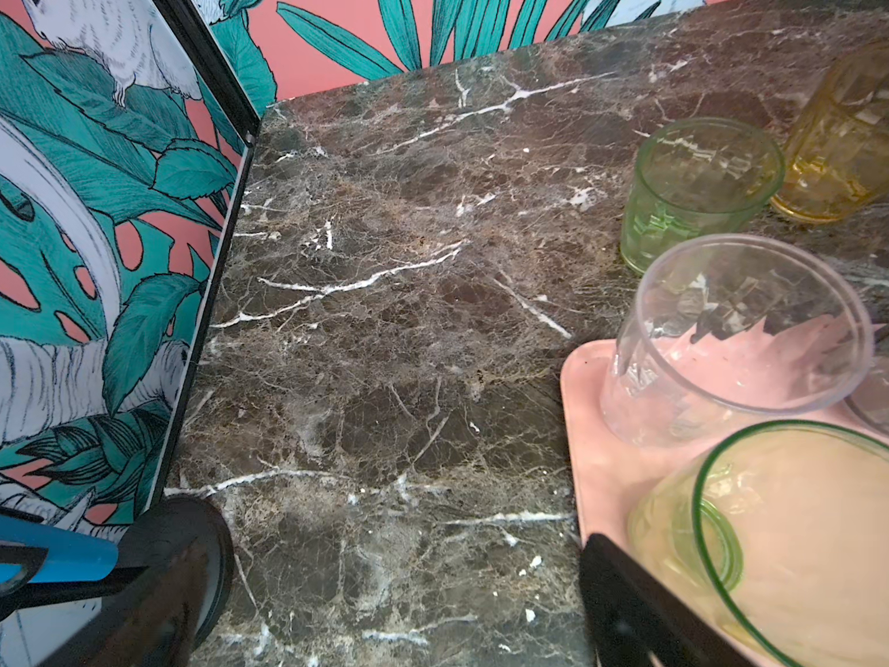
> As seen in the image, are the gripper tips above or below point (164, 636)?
Above
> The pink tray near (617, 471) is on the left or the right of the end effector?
Right
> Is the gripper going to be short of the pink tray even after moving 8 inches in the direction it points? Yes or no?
No
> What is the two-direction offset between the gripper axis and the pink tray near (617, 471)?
6.6 inches right, 4.7 inches down
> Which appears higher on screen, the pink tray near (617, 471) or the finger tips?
The pink tray near (617, 471)
